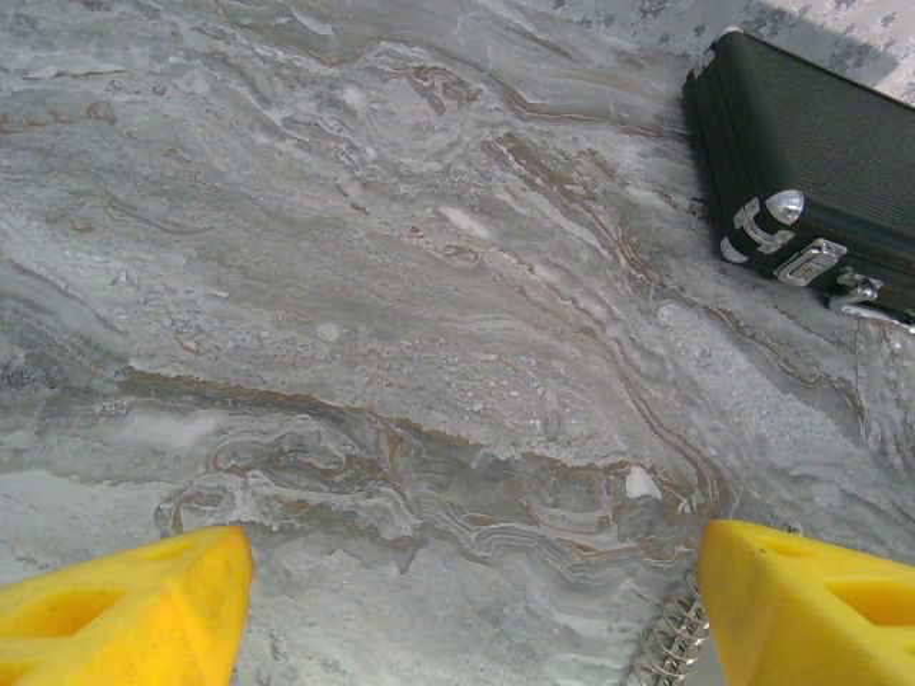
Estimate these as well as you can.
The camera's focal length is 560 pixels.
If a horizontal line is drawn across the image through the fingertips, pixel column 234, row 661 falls below it.
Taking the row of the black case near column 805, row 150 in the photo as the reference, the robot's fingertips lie below it.
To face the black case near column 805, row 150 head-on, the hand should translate 22.8 cm to the right and 2.7 cm up.
